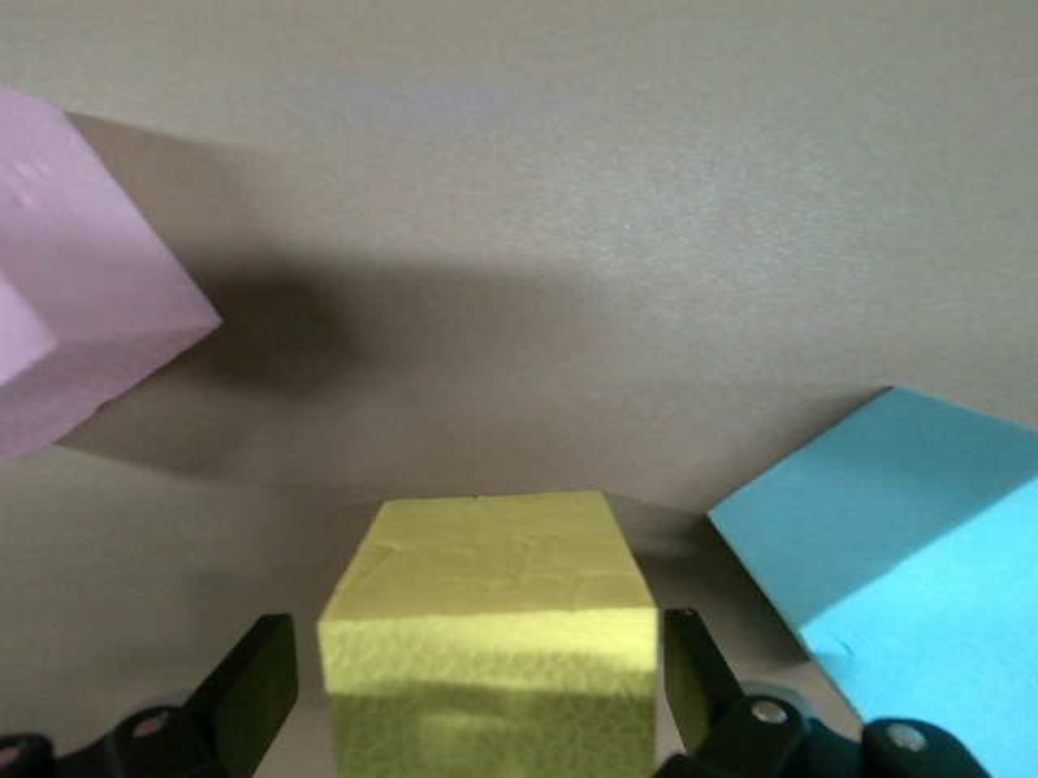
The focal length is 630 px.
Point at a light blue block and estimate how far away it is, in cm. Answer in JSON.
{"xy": [887, 538], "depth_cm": 12.1}
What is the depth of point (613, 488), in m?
0.171
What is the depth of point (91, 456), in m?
0.167
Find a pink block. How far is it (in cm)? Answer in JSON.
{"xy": [99, 303], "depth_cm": 11.9}
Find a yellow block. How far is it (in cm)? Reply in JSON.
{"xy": [488, 624], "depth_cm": 10.9}
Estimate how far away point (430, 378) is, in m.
0.164
